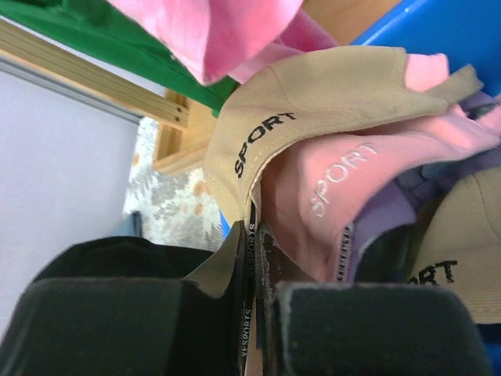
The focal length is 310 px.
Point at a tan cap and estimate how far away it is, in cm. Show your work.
Pixel: (329, 94)
Edge pixels: (205, 175), (407, 60)
Apparent size = √((407 - 205)² + (175 - 60)²) = 232 px
Physical size ≈ 14.4 cm
Distance = focal length × physical size / apparent size = 310 × 14.4 / 232 = 19.2 cm
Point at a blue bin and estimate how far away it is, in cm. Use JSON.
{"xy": [454, 32], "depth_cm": 20.7}
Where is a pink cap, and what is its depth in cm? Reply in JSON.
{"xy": [352, 196], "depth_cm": 14.6}
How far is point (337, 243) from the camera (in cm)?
15.1
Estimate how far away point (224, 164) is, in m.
0.158
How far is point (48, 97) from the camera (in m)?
0.733
